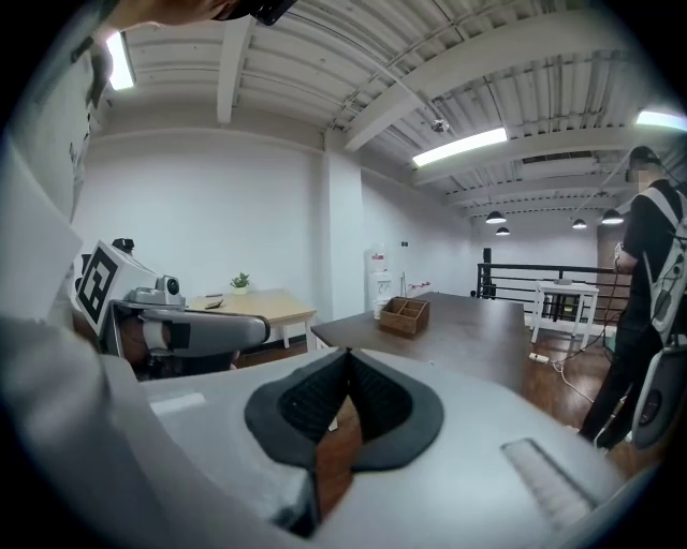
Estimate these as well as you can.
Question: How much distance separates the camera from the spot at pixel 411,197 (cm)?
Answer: It's about 312.2 cm away.

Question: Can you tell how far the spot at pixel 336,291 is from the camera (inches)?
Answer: It's about 80.3 in away.

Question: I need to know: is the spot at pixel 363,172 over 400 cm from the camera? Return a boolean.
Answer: False

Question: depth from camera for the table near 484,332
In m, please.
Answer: Close to 0.563 m.

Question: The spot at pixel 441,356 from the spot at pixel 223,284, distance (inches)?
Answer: Approximately 77.2 in.

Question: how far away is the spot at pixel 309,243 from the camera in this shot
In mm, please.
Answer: The depth is 2054 mm.

